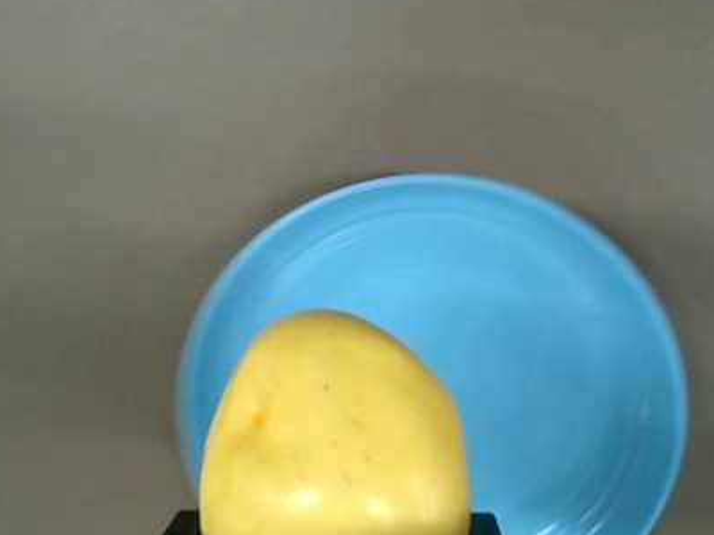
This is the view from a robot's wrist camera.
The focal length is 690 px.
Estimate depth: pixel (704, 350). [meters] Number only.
0.272
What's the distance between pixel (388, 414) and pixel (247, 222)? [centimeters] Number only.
16.6
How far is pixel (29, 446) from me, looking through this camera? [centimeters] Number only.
32.3
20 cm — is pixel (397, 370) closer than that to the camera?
Yes
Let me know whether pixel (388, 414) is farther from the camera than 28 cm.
No
